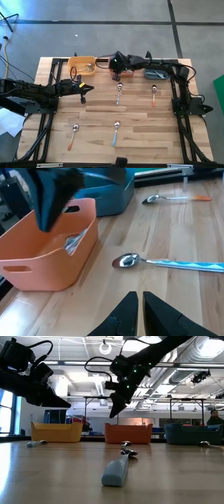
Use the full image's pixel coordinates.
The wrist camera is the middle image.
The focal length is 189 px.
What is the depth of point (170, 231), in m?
0.375
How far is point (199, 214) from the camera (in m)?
0.404
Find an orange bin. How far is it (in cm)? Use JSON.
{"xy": [41, 249], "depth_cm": 40.8}
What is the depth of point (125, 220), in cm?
45.1
